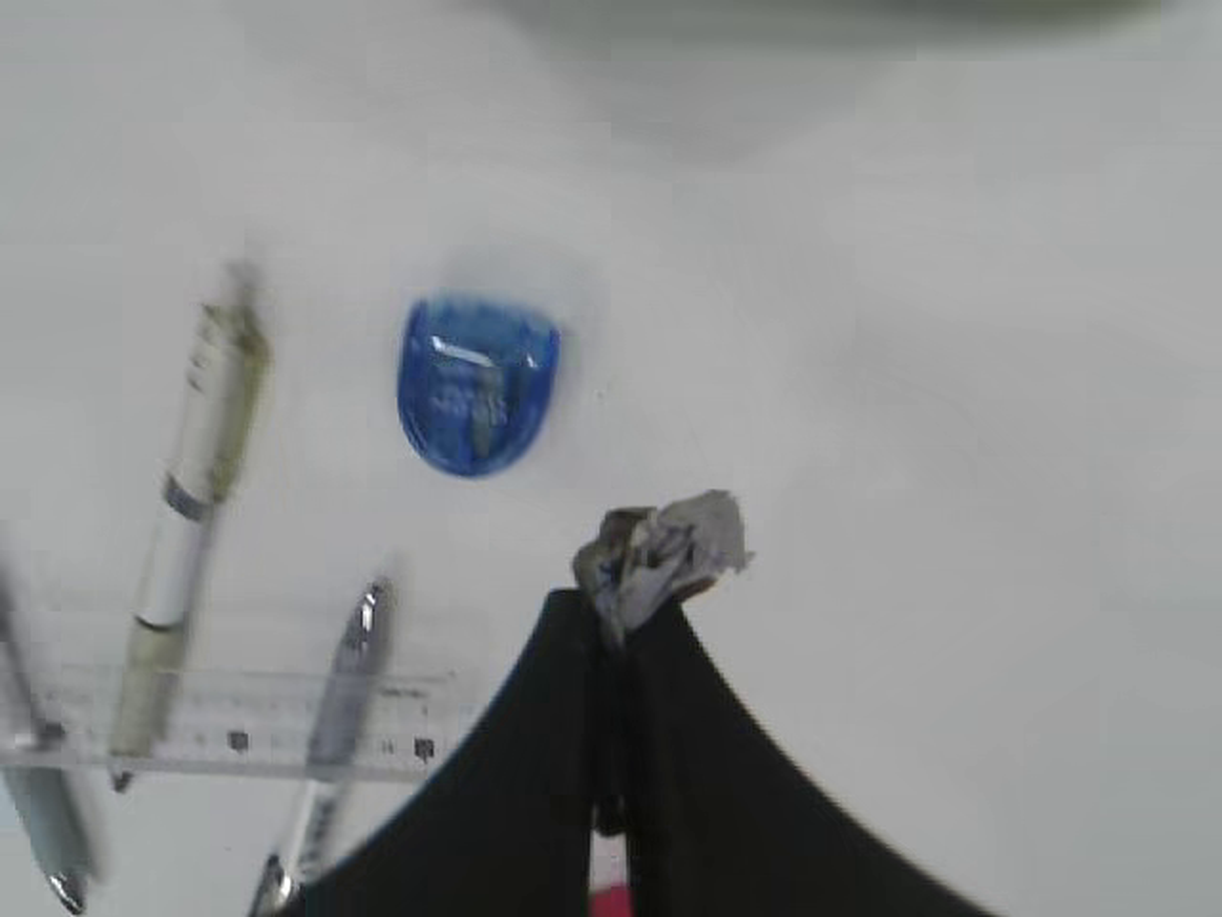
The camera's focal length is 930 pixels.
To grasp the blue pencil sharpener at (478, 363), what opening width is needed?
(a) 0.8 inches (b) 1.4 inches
(b)
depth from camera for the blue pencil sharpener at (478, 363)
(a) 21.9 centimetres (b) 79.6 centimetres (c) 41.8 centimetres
(a)
